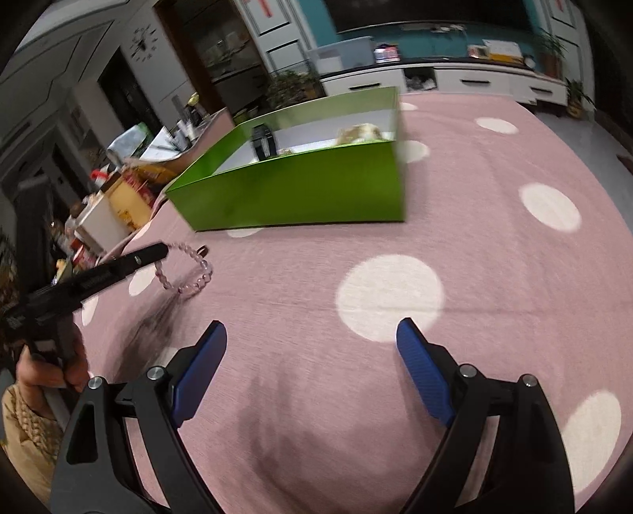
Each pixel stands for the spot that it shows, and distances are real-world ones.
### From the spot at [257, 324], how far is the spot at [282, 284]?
3.9cm

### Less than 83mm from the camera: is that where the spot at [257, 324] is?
No

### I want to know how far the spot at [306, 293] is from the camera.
It's 18.2cm away.

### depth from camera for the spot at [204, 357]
It's about 8.7cm away.

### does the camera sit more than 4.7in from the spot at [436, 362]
No

